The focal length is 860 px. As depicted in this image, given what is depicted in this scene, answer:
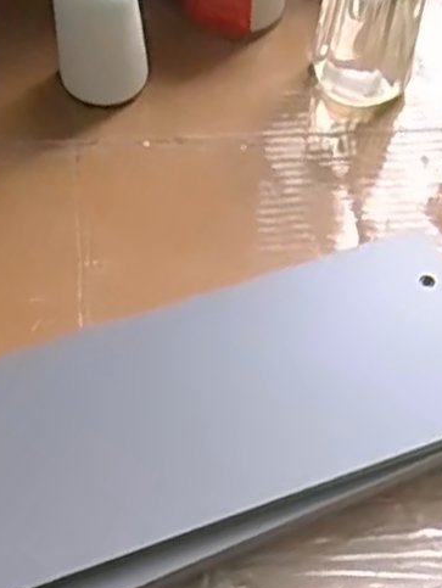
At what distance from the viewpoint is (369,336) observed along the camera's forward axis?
0.507 metres

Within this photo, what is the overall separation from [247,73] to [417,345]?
0.288 m

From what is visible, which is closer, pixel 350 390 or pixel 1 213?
pixel 350 390

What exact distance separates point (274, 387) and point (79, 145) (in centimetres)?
23.6

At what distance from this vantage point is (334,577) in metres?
0.449

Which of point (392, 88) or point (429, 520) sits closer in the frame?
point (429, 520)

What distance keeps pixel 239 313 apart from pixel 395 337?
93 mm

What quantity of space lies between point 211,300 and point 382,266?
0.338 ft

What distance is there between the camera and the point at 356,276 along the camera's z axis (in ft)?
1.665

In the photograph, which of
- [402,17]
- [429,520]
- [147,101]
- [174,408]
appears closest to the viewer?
[429,520]

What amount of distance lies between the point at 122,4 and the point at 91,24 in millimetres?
25

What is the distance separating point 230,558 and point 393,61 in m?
0.366

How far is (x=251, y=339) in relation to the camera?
1.694ft

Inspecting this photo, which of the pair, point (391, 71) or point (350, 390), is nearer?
point (350, 390)

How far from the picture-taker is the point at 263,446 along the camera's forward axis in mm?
516

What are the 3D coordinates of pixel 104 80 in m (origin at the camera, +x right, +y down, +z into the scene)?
(-0.084, -0.153, 0.631)

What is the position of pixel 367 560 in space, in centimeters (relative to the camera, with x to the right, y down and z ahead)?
(7.9, 14.4, 45.4)

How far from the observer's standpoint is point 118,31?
60.5 cm

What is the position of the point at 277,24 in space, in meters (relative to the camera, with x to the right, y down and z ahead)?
(0.045, -0.214, 0.700)

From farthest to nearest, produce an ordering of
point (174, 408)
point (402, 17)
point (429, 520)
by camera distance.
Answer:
point (402, 17)
point (174, 408)
point (429, 520)

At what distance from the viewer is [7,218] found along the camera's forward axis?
0.595 meters

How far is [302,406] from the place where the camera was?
0.514 meters

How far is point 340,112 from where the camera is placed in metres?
0.643
